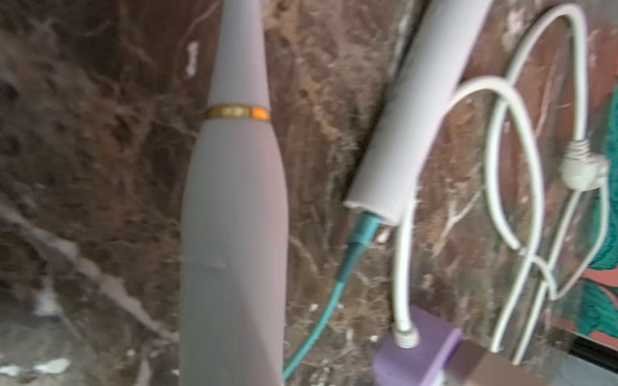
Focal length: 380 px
Please tell me the depth of the electric toothbrush @ (233, 255) as seen from the camera. I need it in centimetres. Answer: 7.3
How much extra depth does the point at (566, 57) have over the point at (42, 185) (centimetres)? Answer: 28.8
How far away does the point at (562, 96) sit from the point where this was shot (centimetres)? Answer: 39.2
How far does the point at (431, 168) lie from the point of view of this shot (centimetres)? Answer: 24.7
